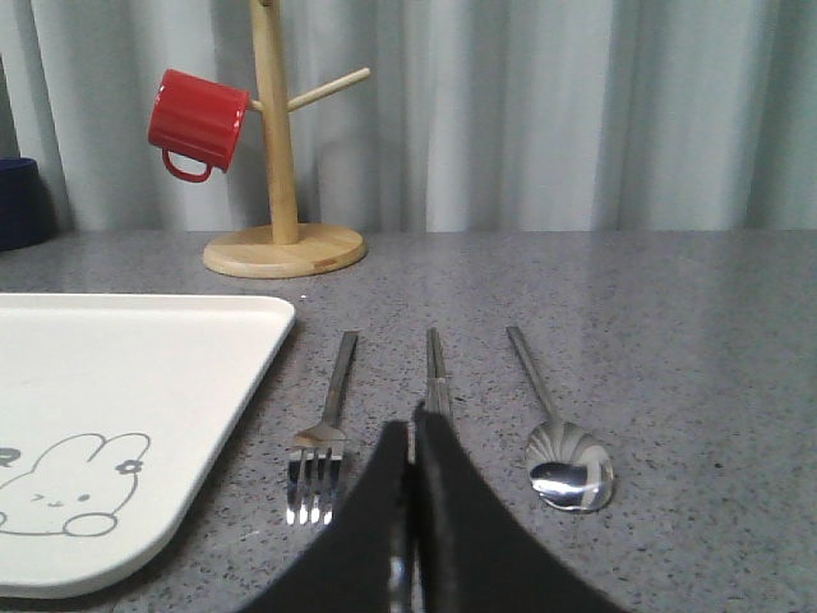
| TCP approach distance the slim utensil handle seen at x=515, y=332 | 286 mm |
| TCP proximity winner the fork seen at x=315, y=456 vs the tray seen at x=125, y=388 | the fork |
| fingertips to the silver spoon | 177 mm |
